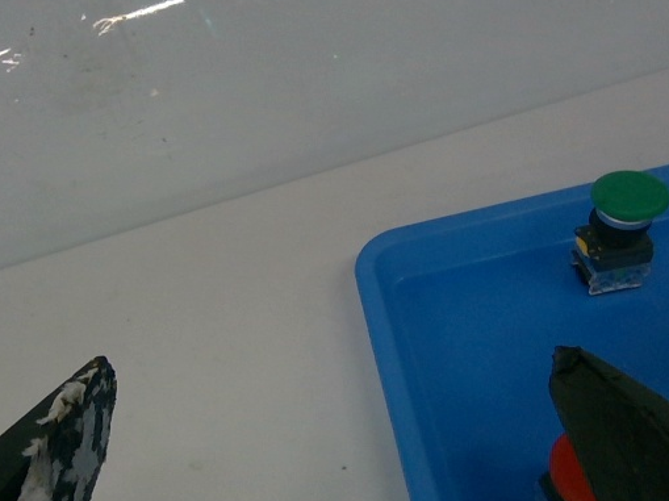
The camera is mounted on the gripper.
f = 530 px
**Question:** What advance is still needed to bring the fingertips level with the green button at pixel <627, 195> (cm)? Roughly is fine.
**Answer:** 19 cm

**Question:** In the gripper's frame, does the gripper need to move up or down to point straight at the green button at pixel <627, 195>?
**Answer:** down

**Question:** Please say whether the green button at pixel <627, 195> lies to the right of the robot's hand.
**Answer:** yes

